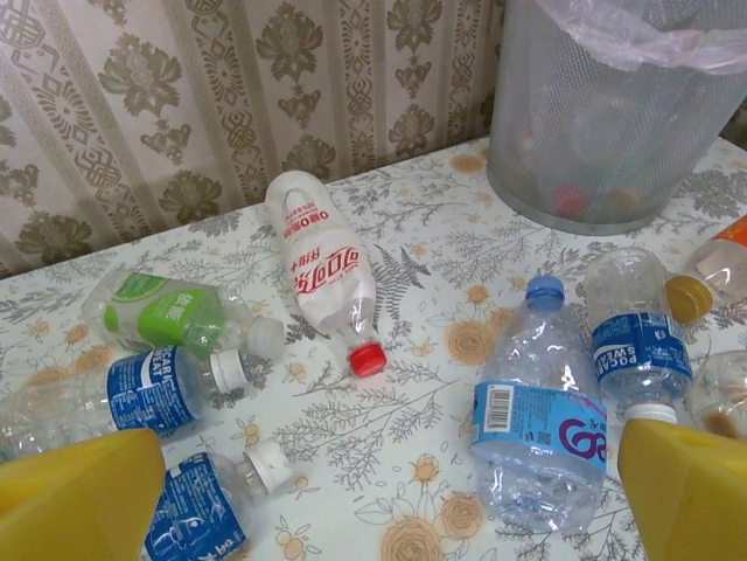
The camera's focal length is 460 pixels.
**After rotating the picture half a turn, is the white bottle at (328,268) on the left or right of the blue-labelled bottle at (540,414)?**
right

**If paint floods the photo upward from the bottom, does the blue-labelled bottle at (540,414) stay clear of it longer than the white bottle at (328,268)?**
no

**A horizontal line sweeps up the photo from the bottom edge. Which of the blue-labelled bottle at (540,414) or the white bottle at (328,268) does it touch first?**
the blue-labelled bottle

